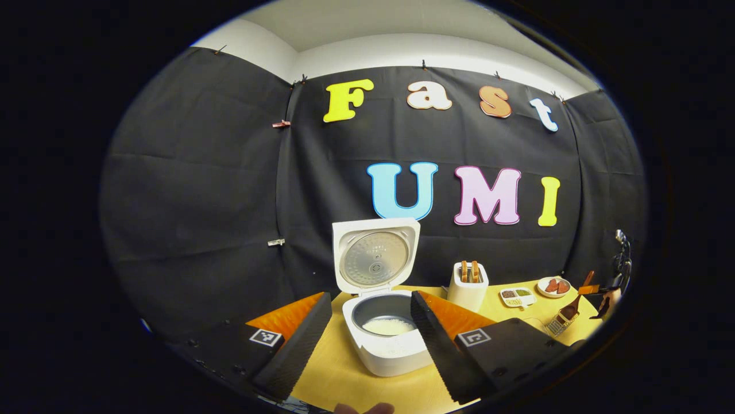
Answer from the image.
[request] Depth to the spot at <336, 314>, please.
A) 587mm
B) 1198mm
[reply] A
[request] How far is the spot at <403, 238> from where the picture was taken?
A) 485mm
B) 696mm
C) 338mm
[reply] A
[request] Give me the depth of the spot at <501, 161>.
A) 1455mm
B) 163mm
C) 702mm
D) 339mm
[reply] C
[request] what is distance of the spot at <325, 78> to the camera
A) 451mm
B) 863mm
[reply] B
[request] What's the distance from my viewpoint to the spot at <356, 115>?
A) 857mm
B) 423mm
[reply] A
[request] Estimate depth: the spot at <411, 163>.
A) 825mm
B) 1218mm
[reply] A
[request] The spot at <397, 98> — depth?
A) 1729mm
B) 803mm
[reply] B
